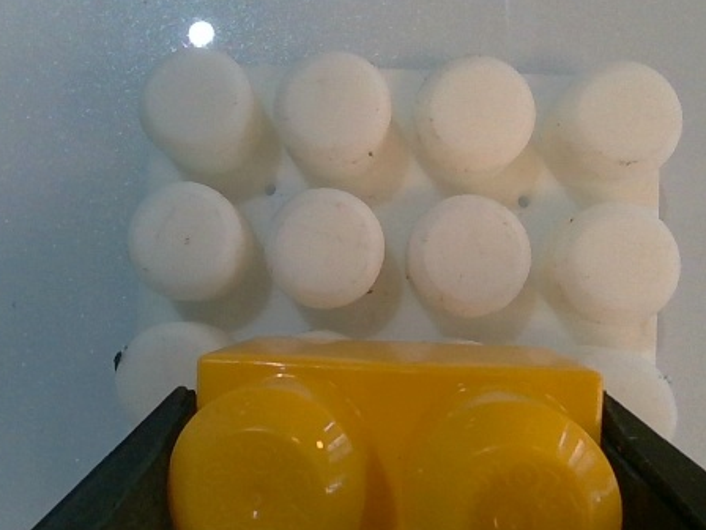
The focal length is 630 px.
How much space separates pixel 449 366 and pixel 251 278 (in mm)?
65

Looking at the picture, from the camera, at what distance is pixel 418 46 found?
16.7 cm

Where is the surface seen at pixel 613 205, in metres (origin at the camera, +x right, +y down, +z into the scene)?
(0.054, -0.012, 0.132)

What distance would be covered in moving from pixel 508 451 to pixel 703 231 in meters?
0.114

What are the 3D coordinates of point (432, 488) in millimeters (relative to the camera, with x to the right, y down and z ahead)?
(10, 28, 78)

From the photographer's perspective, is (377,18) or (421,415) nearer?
(421,415)

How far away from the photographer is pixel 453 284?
0.130 meters

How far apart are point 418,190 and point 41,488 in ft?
0.406

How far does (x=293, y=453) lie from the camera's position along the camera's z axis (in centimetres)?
7.6

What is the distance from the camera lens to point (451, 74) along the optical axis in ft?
0.442

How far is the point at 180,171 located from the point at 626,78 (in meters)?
0.100

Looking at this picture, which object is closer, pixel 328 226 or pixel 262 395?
pixel 262 395

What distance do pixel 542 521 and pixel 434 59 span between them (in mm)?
125

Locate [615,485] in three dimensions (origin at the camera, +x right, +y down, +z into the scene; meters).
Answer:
(0.032, 0.027, 0.078)

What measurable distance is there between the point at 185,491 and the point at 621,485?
5.7cm

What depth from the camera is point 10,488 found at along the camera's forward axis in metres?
0.160

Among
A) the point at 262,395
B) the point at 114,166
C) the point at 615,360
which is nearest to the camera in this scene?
the point at 262,395

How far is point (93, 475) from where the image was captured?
0.075 m

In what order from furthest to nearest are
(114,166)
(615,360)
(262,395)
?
(114,166)
(615,360)
(262,395)

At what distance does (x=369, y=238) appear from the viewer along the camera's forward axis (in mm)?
132

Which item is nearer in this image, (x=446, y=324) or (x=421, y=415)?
(x=421, y=415)

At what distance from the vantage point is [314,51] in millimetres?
168

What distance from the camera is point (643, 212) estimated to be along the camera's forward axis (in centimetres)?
13.2
